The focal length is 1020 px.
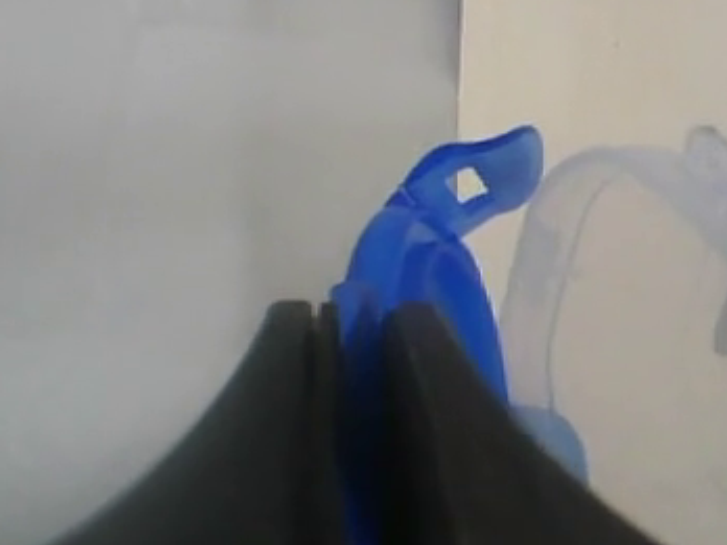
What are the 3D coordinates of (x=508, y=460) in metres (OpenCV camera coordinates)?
(0.012, 0.015, 0.085)

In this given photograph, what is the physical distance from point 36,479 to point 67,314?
0.087 meters

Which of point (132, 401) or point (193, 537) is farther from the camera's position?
point (132, 401)

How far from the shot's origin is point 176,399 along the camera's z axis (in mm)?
579

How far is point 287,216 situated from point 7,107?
0.527 feet

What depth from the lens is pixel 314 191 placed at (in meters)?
0.588

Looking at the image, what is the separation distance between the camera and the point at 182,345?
0.577 m

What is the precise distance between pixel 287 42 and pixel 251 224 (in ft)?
0.344

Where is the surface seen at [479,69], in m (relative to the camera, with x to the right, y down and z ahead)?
(0.066, -0.115, 0.577)

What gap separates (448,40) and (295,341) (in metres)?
0.515

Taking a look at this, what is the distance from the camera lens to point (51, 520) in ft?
1.855

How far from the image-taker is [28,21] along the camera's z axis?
20.79 inches

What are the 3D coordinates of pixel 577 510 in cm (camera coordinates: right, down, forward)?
(1.6, 1.7, 7.8)

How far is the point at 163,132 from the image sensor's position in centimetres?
55.7

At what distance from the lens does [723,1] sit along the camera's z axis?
1.254 feet

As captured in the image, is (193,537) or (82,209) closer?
(193,537)

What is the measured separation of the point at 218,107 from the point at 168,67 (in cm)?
3.5

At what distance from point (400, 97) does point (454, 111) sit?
36 millimetres

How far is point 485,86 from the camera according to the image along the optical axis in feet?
1.878

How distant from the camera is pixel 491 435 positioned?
90 mm
